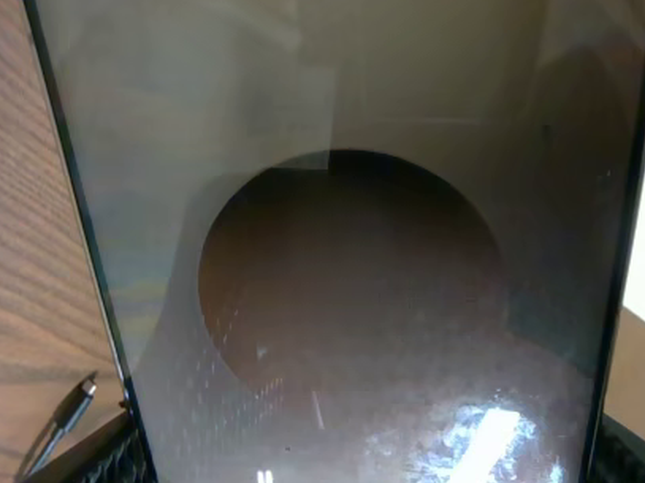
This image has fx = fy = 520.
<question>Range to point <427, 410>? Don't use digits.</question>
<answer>Seventy-nine millimetres</answer>
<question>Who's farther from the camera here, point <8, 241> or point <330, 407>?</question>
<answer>Point <8, 241></answer>
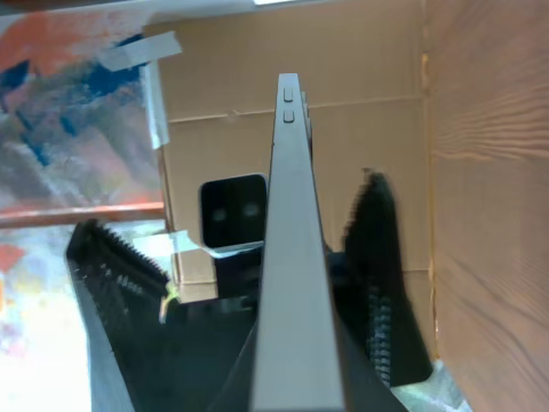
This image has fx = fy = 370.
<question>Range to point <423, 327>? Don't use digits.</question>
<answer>Eight hundred twenty-six millimetres</answer>
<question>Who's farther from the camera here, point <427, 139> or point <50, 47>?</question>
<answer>Point <50, 47></answer>
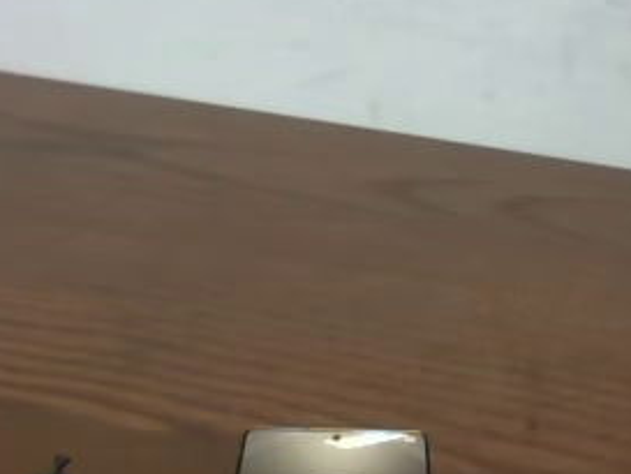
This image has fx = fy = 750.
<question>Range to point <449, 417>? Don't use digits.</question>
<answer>Three hundred thirty-six millimetres</answer>
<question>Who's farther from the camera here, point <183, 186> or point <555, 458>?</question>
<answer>Point <183, 186></answer>
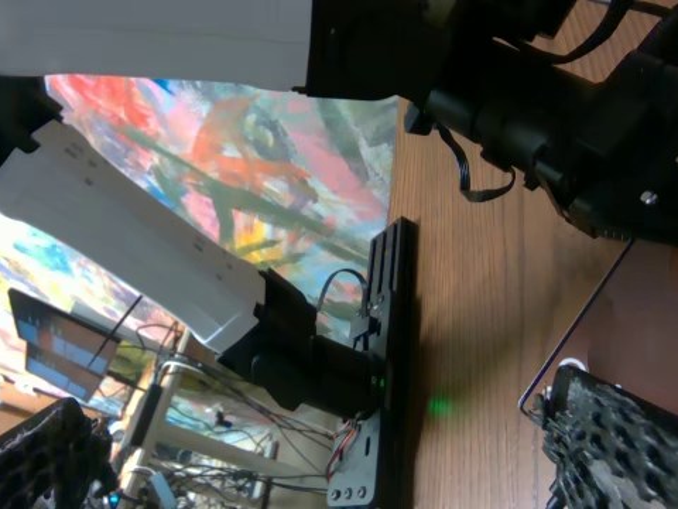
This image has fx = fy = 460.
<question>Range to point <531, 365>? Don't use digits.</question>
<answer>Three hundred twenty-one millimetres</answer>
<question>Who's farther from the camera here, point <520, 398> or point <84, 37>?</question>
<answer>Point <520, 398></answer>
